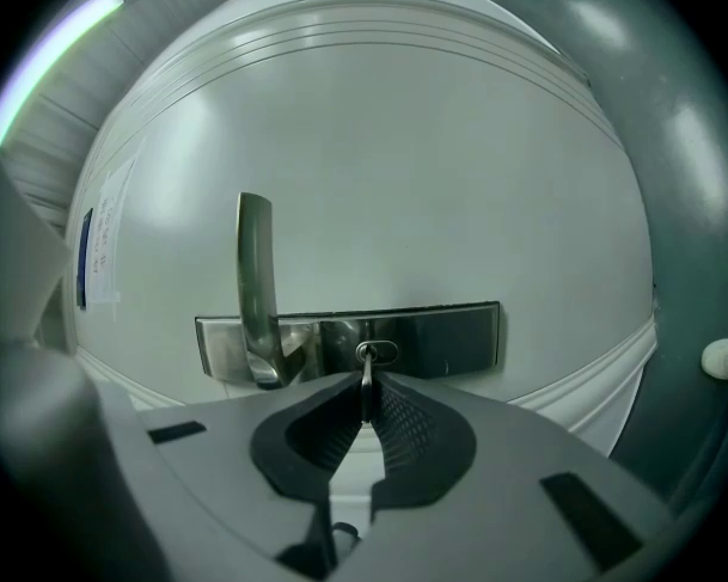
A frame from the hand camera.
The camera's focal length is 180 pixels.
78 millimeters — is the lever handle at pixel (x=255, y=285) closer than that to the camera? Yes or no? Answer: No.
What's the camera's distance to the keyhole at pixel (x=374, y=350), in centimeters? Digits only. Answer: 15.3
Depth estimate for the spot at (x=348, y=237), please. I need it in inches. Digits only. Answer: 6.5
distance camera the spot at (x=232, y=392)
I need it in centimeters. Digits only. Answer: 16.7
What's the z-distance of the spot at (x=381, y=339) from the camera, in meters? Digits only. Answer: 0.153
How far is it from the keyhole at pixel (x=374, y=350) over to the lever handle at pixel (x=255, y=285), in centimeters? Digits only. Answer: 10.8
